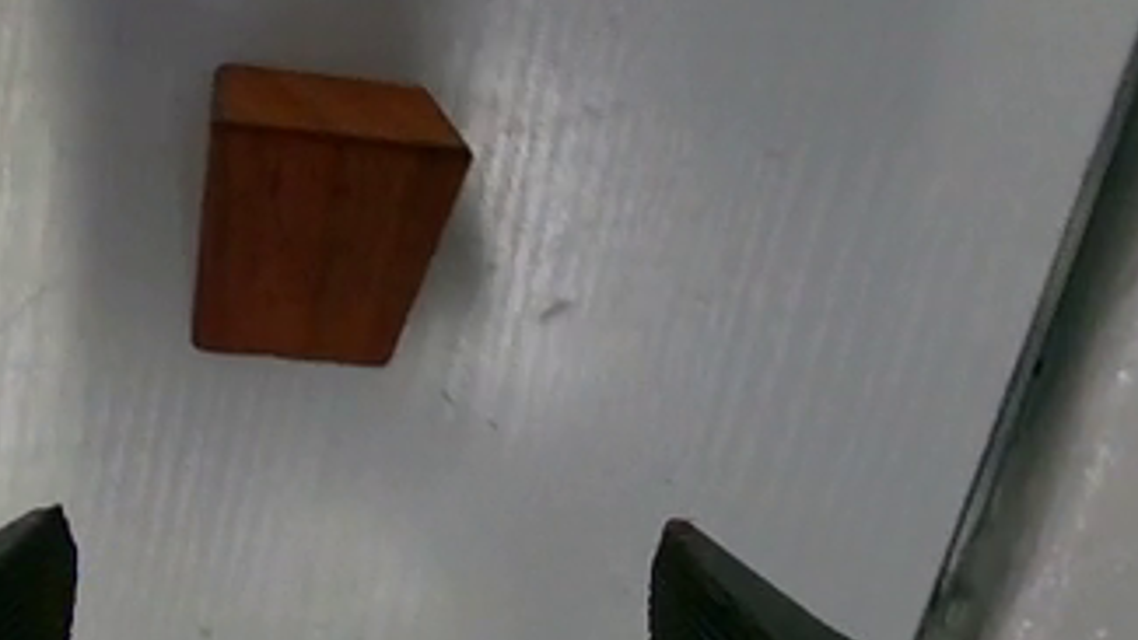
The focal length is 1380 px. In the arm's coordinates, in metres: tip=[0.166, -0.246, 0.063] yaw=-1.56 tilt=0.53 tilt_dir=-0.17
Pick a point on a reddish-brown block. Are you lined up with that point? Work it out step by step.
Reddish-brown block: at (330, 190)
Spot straight below the gripper: (332, 365)
Error right in the picture ≈ -0.002 m
Error up in the picture ≈ 0.034 m
Picture right, in the arm's axes = (cos(yaw), sin(yaw)) = (cos(-1.56), sin(-1.56)) = (0.011, -1.000)
Picture up, in the arm's axes = (-sin(yaw), cos(yaw)) = (1.000, 0.011)
Move = error right × picture right + error up × picture up = -0.002 × (0.011, -1.000) + 0.034 × (1.000, 0.011) = (0.034, 0.002) m
New position = tip + move = (0.166, -0.246) + (0.034, 0.002) = (0.200, -0.244) m
Distance to move = √(0.034² + 0.002²) = 0.034 m
Lined up (within 0.02 m)? 0.034 ≥ 0.02, so no
